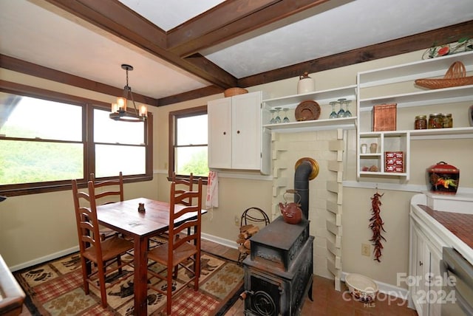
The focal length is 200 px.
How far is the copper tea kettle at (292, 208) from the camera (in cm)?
187.9
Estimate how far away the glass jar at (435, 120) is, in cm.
168.2
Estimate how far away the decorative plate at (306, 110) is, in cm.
229.5
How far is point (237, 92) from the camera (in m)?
2.681
